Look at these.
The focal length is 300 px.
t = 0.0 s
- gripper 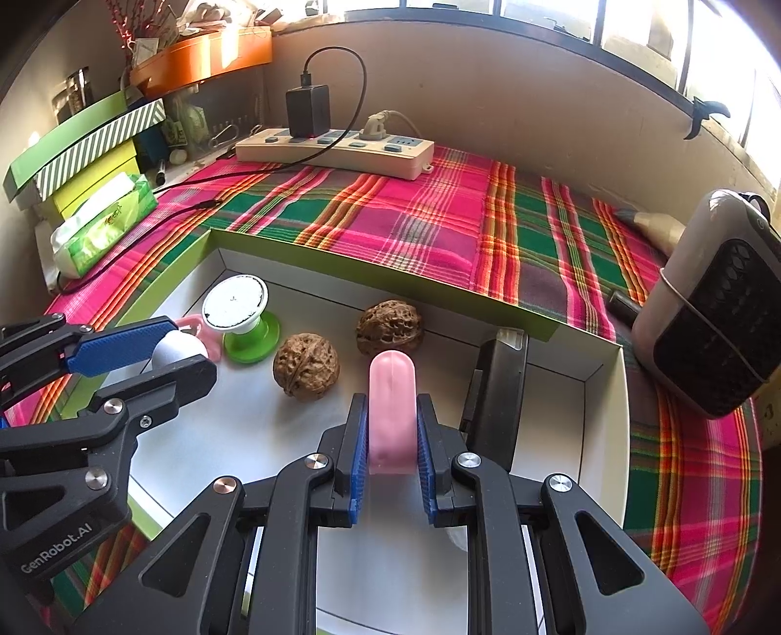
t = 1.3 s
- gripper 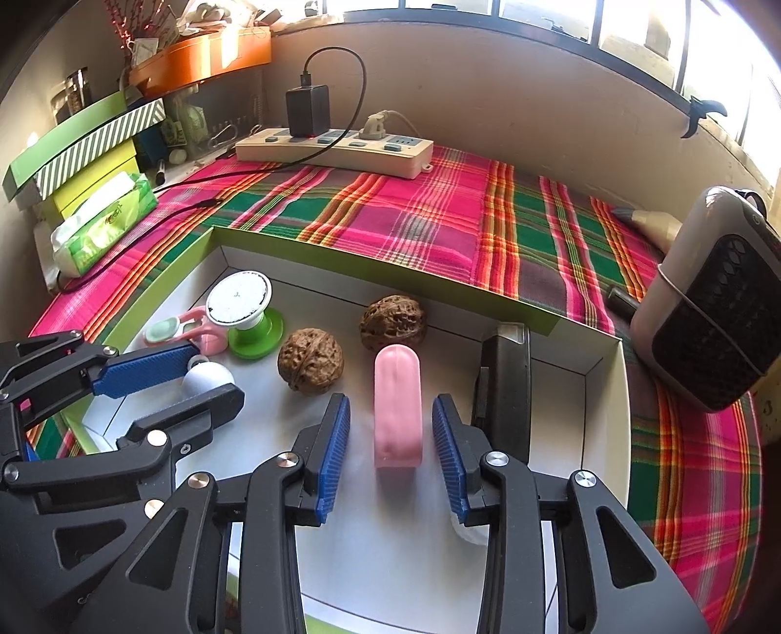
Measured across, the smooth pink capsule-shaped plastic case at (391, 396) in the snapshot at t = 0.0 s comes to 0.017 meters.
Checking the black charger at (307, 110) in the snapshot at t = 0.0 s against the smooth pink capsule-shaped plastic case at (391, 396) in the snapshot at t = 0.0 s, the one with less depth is the smooth pink capsule-shaped plastic case.
